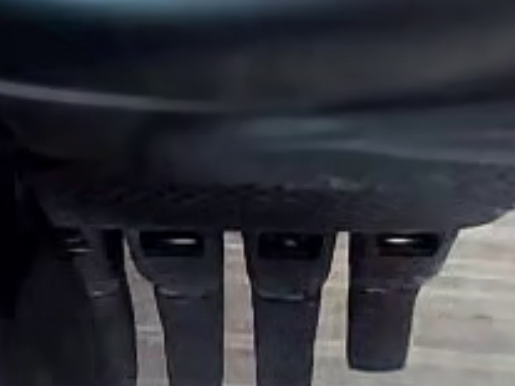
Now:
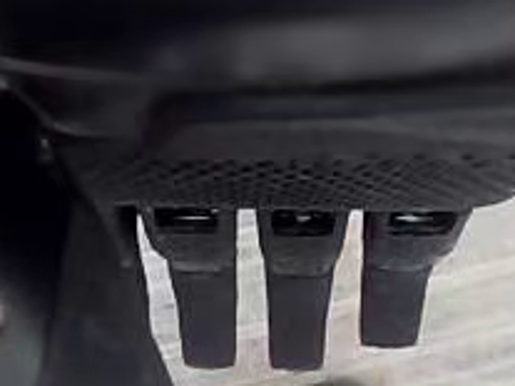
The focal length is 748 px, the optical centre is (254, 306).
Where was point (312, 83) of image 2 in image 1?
on the gripper
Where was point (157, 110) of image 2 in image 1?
on the gripper
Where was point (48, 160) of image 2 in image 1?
on the gripper
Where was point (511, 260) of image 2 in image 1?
out of view
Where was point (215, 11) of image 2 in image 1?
on the gripper
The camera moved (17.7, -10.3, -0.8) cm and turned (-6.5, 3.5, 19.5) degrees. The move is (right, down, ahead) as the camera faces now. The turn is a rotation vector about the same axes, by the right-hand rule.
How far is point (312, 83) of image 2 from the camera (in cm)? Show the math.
Match in image 1: it moves with the camera, so can't triangulate
Depth by eye ≈ 5.8 cm
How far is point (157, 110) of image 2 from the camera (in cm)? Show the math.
Match in image 1: it moves with the camera, so can't triangulate
Depth by eye ≈ 6.2 cm
